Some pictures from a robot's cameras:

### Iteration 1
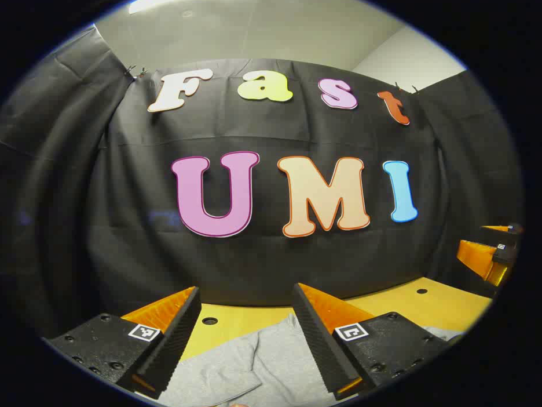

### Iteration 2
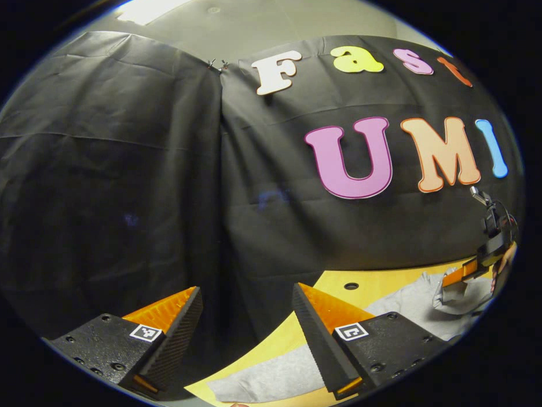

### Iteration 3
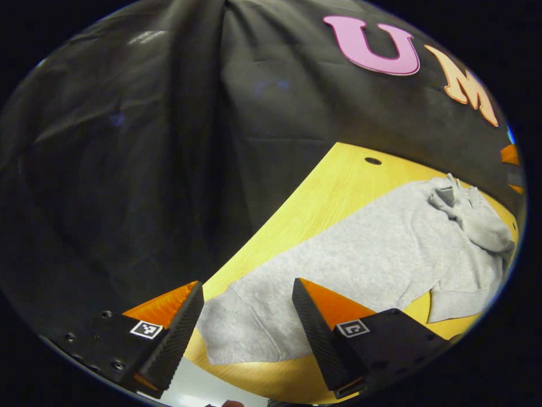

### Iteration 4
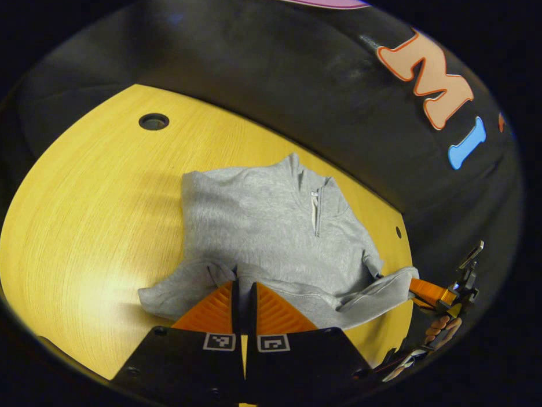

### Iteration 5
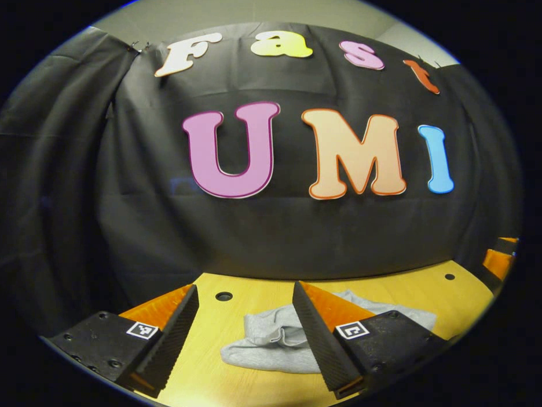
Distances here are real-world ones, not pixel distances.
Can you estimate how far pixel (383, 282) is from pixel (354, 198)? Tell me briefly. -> Straight-line distance, pixel (354, 198) to pixel (383, 282): 34 cm.
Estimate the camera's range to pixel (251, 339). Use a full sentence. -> The camera is separated from pixel (251, 339) by 28 cm.
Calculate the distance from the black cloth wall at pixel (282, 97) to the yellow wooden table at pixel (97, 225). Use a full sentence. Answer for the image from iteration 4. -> In the real scene, the black cloth wall at pixel (282, 97) and the yellow wooden table at pixel (97, 225) are separated by 38 cm, point to point.
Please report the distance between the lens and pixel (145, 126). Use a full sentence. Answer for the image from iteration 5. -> Seen from the camera, pixel (145, 126) lies at a depth of 49 cm.
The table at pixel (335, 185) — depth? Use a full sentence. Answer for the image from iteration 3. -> The camera is separated from the table at pixel (335, 185) by 36 cm.
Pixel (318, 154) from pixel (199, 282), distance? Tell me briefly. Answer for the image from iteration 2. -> Straight-line distance, pixel (318, 154) to pixel (199, 282): 65 cm.
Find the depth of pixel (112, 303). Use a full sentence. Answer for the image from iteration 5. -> Measured from the camera, pixel (112, 303) is 43 cm away.
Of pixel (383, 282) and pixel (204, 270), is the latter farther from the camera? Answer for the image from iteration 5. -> yes
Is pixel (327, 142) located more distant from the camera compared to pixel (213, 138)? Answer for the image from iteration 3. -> yes
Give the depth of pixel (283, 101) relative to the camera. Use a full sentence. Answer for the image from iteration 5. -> The estimated depth of pixel (283, 101) from the camera is 49 cm.
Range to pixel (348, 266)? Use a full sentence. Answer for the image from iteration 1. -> The depth of pixel (348, 266) is 60 cm.
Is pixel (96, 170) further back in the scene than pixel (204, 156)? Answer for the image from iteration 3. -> no
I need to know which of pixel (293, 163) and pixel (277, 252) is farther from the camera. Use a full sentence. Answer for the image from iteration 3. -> Ranking pixel (293, 163) and pixel (277, 252) by depth, the farther comes out as pixel (293, 163).
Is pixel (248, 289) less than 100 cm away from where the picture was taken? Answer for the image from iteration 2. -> yes
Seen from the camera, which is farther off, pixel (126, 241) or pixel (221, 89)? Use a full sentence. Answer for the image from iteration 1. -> Between pixel (221, 89) and pixel (126, 241), the one that lies farther from the camera is pixel (221, 89).
